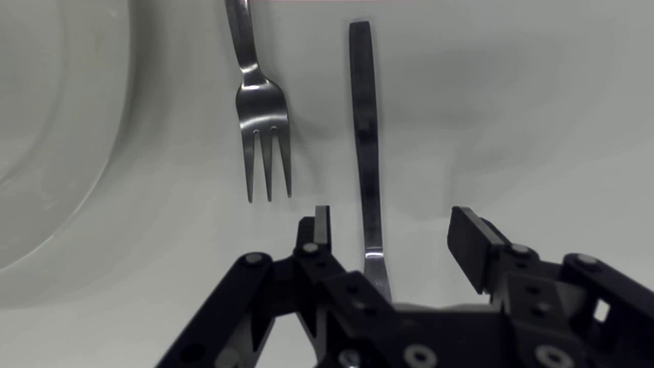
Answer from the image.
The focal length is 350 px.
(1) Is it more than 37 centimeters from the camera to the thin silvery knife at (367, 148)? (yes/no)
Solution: no
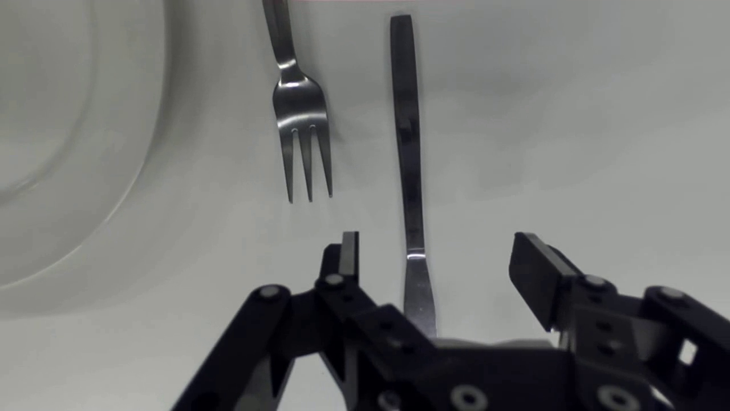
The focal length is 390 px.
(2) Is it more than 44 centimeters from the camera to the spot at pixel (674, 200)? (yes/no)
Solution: no
